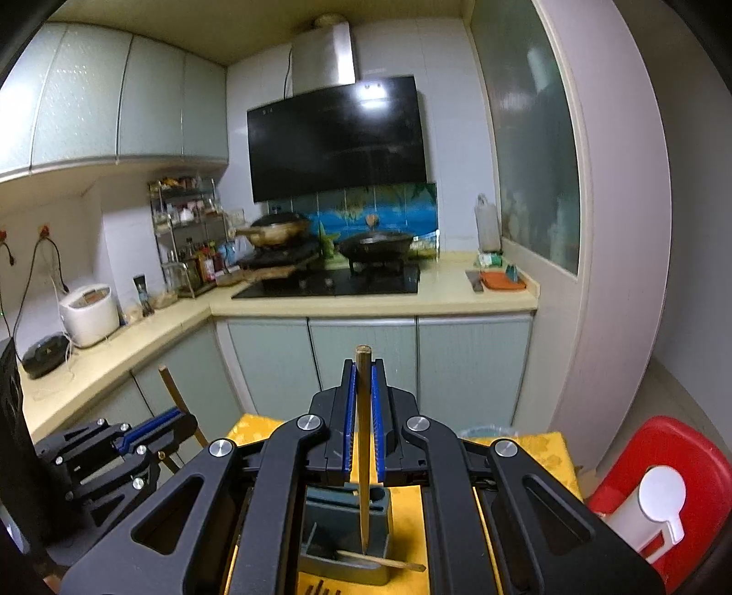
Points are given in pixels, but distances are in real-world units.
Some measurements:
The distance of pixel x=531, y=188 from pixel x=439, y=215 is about fifty-five centimetres.
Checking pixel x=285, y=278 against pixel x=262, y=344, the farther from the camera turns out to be pixel x=285, y=278.
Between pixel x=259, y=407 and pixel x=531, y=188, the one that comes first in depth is pixel x=531, y=188.
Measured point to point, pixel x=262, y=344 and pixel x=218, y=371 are twenty-seven centimetres apart.
